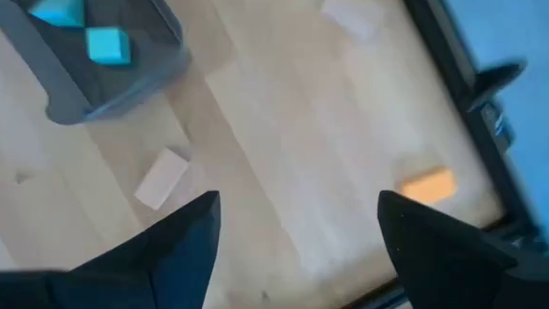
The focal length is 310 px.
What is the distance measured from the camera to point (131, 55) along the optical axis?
0.337 meters

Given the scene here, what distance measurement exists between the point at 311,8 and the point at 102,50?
0.748ft

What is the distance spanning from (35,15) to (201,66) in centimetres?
16.5

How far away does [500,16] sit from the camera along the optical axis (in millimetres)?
389

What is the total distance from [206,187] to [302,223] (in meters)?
0.120

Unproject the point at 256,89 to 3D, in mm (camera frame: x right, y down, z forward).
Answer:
(-20, -74, 351)

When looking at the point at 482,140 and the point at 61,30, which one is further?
the point at 482,140

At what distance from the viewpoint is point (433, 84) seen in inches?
14.44

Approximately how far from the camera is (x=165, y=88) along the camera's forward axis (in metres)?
0.343

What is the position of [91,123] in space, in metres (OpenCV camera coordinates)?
(-0.205, -0.034, 0.338)

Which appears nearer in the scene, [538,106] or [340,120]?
[340,120]

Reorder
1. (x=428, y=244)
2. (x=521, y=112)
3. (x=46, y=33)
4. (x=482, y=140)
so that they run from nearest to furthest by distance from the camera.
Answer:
(x=428, y=244) < (x=46, y=33) < (x=482, y=140) < (x=521, y=112)

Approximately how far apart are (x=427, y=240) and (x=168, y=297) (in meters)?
0.064

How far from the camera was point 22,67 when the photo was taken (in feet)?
1.078

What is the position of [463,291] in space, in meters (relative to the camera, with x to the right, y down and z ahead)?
(0.040, 0.029, 0.066)

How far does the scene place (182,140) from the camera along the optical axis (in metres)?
0.348

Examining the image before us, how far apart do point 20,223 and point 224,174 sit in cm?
23.6

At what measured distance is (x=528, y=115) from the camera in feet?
1.311

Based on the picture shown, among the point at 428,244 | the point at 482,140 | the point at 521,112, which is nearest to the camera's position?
the point at 428,244

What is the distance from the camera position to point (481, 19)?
38.6cm

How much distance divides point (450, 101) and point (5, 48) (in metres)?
0.508

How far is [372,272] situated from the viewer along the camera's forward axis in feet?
1.236

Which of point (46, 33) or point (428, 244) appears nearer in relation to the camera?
point (428, 244)
